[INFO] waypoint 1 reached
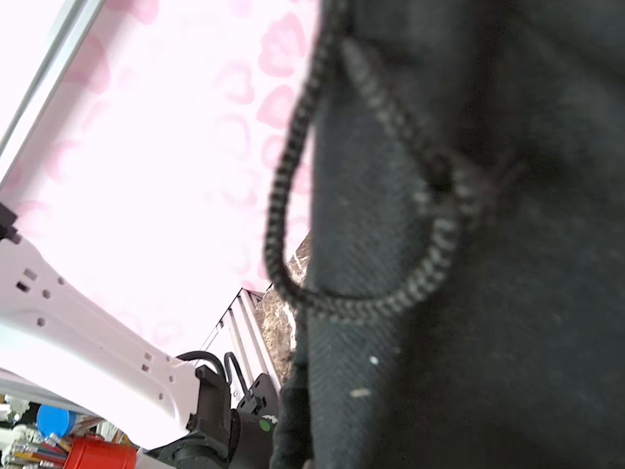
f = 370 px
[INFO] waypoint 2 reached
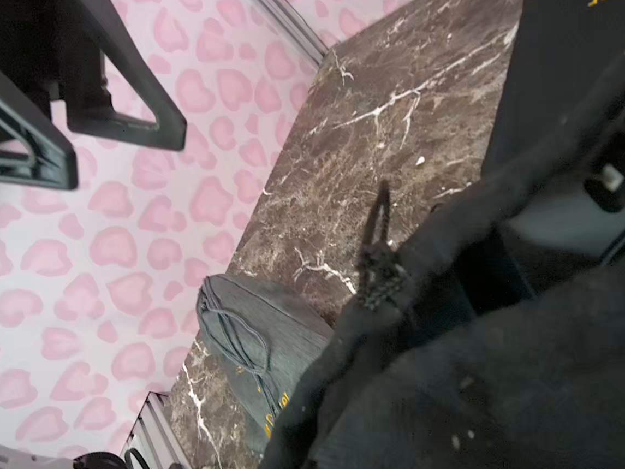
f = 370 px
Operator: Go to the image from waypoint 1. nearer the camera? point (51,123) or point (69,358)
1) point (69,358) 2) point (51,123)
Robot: 1
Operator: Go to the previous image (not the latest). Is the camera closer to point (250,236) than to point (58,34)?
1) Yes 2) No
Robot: 2
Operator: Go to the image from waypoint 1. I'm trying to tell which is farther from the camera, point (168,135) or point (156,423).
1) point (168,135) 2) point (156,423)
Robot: 1
